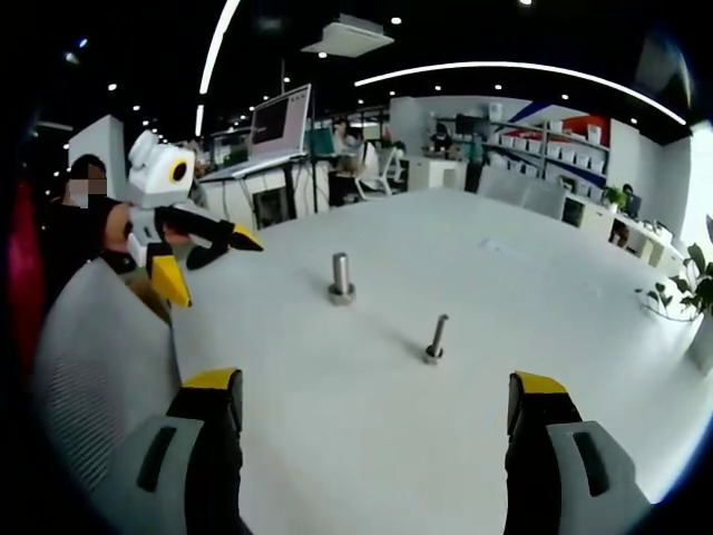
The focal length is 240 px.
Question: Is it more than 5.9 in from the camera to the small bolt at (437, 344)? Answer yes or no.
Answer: yes

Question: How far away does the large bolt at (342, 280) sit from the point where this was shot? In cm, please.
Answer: about 30 cm

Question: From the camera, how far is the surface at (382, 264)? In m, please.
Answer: about 0.40 m

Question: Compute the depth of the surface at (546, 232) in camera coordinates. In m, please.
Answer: about 0.59 m

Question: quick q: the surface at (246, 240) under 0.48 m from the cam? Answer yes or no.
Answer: yes

